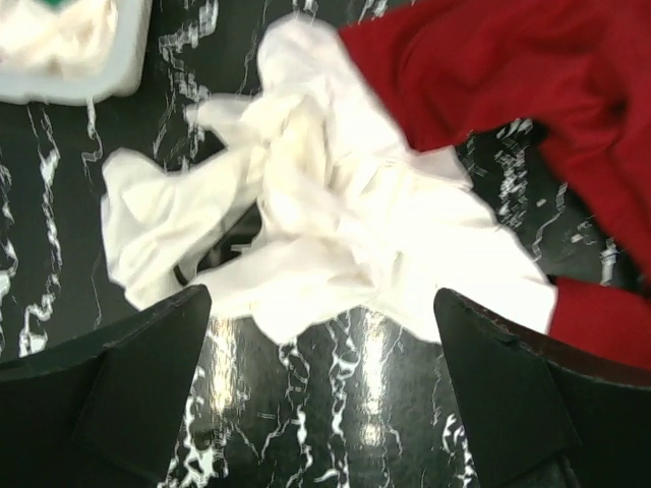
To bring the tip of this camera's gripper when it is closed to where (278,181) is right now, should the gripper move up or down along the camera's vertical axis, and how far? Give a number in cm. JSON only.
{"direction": "up", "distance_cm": 7.2}

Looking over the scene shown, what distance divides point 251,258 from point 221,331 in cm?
9.2

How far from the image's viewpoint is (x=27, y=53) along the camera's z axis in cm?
26.8

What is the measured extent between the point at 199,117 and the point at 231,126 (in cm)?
4.3

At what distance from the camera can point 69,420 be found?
6.9cm

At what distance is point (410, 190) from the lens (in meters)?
0.338

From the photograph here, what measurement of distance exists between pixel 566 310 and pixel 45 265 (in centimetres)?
46.9

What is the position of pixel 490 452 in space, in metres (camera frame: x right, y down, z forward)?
(0.042, 0.053, 0.102)

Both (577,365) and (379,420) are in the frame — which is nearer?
(577,365)

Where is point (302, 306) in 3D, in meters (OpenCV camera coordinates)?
(-0.019, 0.046, 0.314)

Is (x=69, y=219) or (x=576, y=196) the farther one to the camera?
(x=576, y=196)

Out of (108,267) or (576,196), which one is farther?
(576,196)

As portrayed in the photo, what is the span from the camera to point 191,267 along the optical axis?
348mm

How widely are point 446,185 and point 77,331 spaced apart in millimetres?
349

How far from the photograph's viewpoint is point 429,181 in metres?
0.335

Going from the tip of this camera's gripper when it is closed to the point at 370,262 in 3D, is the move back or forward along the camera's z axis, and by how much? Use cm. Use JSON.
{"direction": "forward", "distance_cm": 17.4}

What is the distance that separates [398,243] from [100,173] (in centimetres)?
27.0

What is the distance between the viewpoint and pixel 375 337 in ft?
1.200

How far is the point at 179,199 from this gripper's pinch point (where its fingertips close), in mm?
189

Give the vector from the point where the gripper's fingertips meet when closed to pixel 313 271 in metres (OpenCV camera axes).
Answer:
(-0.008, -0.001, 0.149)

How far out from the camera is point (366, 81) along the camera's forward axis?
0.348 metres

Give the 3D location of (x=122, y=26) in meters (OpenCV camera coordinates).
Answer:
(-0.131, -0.141, 0.251)

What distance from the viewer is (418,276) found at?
356mm

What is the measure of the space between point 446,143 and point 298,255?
0.159 meters

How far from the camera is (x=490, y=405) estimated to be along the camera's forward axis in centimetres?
10.2

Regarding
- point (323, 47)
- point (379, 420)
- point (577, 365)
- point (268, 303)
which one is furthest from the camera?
point (379, 420)

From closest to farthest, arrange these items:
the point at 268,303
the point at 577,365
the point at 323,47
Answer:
1. the point at 577,365
2. the point at 268,303
3. the point at 323,47
